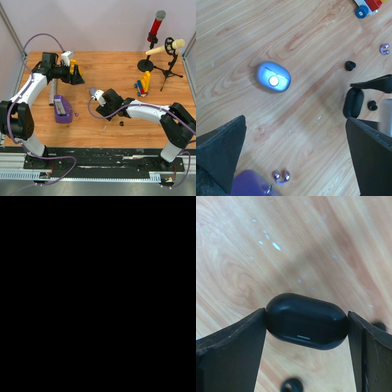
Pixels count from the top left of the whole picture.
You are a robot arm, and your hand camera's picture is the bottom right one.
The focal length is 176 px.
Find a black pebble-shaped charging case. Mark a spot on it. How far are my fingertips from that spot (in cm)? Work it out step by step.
Where the fingertips would meet: at (306, 314), depth ≈ 14.9 cm
Black pebble-shaped charging case: at (306, 326), depth ≈ 12.6 cm
Ahead = object depth − fingertip depth = 12.6 − 14.9 = -2.3 cm
Right of the fingertips ≈ 0.1 cm
Down from the fingertips ≈ 0.6 cm
Distance = √(ahead² + right² + down²) = √((-2.3)² + 0.1² + 0.6²) = 2.4 cm
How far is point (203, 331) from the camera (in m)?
0.163
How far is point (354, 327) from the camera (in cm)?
12.6
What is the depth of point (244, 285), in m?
0.159
